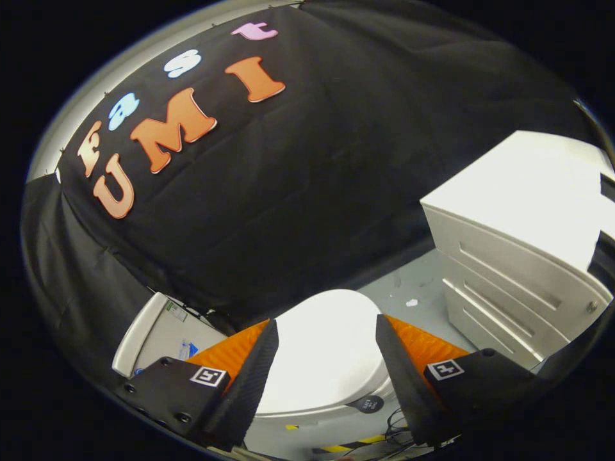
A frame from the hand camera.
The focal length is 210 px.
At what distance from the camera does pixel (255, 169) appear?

31.2 inches.

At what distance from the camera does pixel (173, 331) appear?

16.5 inches.

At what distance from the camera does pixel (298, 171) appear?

32.4 inches.

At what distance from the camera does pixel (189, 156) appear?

28.2 inches.

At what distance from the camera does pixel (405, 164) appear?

33.3 inches.

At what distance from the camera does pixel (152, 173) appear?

27.6 inches.

